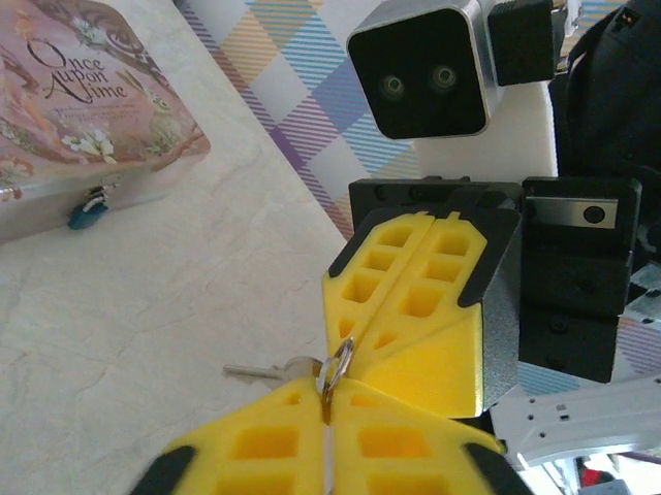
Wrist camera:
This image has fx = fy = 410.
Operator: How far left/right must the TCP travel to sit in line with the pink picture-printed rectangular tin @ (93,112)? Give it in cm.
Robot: 18.4 cm to the left.
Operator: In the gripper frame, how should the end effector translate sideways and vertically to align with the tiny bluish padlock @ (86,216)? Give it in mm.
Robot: 194 mm to the left, then 47 mm down.
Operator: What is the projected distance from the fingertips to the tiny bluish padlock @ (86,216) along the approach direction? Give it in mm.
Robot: 238 mm.
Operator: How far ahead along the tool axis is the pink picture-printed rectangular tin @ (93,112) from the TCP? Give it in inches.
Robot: 10.5 in.
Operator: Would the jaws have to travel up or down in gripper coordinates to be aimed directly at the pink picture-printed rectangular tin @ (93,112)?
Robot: Up.
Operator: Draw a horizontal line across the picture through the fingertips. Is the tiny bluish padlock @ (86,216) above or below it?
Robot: Above.
